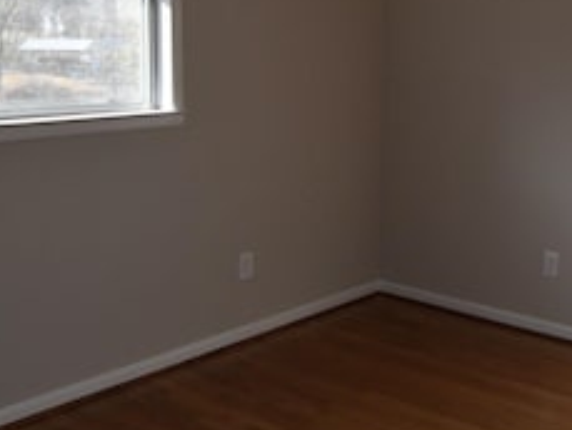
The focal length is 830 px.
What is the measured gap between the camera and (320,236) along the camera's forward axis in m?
4.46

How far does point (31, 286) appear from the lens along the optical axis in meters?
3.44

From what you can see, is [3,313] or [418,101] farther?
[418,101]

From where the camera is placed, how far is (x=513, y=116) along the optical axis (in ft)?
13.1

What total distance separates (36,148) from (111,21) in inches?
25.0

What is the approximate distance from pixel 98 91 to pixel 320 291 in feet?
5.24

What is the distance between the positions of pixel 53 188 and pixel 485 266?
212 cm

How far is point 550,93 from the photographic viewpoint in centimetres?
381

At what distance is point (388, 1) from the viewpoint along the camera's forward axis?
4.48 m

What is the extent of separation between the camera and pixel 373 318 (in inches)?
173

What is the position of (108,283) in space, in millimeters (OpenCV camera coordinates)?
(-690, 263, 3665)

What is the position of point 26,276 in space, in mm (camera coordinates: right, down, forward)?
(-935, 209, 3422)

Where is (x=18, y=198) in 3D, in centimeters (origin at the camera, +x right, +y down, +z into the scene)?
(-95, -8, 335)

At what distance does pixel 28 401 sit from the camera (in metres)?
3.51

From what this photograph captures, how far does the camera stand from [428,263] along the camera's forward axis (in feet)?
15.0

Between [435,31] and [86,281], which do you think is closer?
[86,281]

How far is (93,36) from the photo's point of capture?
3.56 meters

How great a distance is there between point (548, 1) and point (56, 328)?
255 cm

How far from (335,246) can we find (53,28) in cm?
185

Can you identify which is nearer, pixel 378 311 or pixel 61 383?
pixel 61 383

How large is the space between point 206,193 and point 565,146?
5.55 ft
